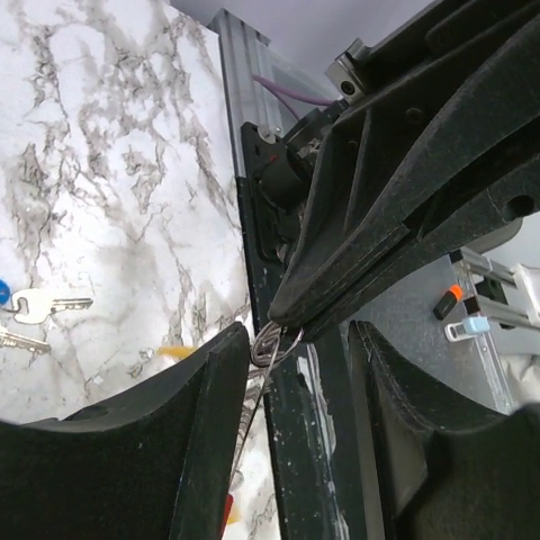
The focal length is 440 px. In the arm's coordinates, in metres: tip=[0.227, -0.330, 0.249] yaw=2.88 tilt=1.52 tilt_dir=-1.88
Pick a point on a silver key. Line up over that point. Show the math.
Silver key: pixel (42, 304)
Where the gripper would land: (298, 330)
Gap right in the image ≈ -0.051 m
Gap up in the image ≈ 0.096 m
Image right, in the arm's axes = (cos(yaw), sin(yaw)) = (cos(2.88), sin(2.88)) = (-0.966, 0.259)
Image up, in the arm's axes = (-sin(yaw), cos(yaw)) = (-0.259, -0.966)
Move = gap right · image right + gap up · image up = -0.051 · (-0.966, 0.259) + 0.096 · (-0.259, -0.966) = (0.024, -0.106) m
New position = tip + move = (0.227, -0.330) + (0.024, -0.106) = (0.251, -0.436) m
Length of the move = √(0.024² + (-0.106)²) = 0.109 m
Lined up to begin with (within 0.02 m)? 0.109 ≥ 0.02, so no
